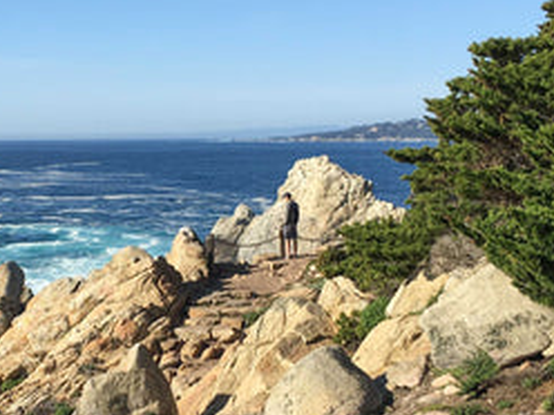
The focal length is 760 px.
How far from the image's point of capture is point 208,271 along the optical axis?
2944 cm

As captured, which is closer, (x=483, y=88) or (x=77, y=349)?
(x=483, y=88)

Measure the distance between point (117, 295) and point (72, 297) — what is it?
63.3 inches

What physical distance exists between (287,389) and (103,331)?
9.41 metres

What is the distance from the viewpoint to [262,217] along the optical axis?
45.0 metres

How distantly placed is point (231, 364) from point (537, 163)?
386 inches

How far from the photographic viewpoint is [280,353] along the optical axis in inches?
813

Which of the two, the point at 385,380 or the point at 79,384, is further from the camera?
the point at 79,384

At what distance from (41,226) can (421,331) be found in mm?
59538

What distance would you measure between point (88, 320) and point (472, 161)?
1289 cm

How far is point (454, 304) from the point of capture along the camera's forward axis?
697 inches

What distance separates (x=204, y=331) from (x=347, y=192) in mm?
22533

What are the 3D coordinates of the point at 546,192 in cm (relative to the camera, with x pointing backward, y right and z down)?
(-1414, 449, -21)

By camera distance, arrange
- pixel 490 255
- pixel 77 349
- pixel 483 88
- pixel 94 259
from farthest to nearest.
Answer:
pixel 94 259
pixel 77 349
pixel 483 88
pixel 490 255

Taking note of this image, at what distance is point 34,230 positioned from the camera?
70.0 m

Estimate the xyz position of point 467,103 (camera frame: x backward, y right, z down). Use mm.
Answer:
(-22641, 5129, -2833)

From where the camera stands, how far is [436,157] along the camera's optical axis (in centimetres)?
2226

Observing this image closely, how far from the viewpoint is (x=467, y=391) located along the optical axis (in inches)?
634

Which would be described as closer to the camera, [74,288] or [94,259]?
[74,288]

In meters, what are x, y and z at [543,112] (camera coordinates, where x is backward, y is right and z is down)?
(-19.73, 6.18, -2.21)

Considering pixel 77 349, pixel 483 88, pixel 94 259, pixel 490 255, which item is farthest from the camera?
pixel 94 259

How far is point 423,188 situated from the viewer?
24.0m

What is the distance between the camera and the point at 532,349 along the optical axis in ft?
54.1
